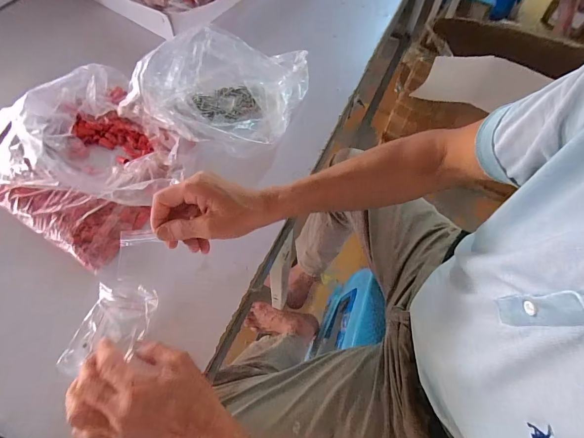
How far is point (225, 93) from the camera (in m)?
0.471
